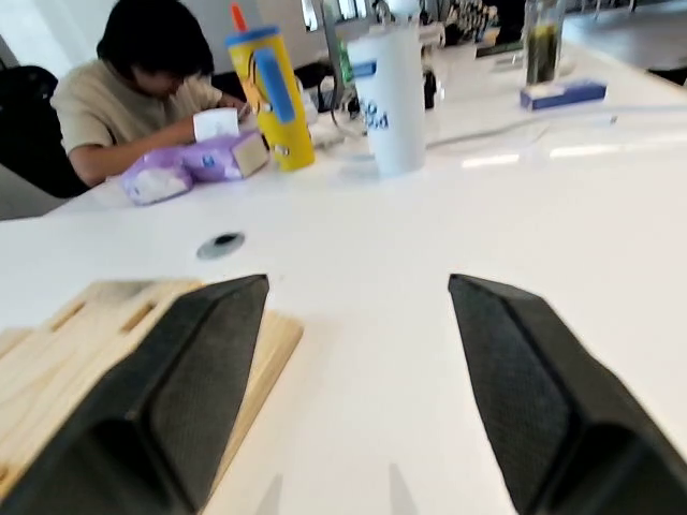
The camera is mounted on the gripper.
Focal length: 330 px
closer one? the point at <92, 75> / the point at <552, 322>
It's the point at <552, 322>.

What's the depth of the point at <396, 93> in this frame in centimetres?
It's 38.6 cm away.

What depth would a depth sensor at the camera report for the point at <198, 488> in centimetres?
About 6.4 cm from the camera.

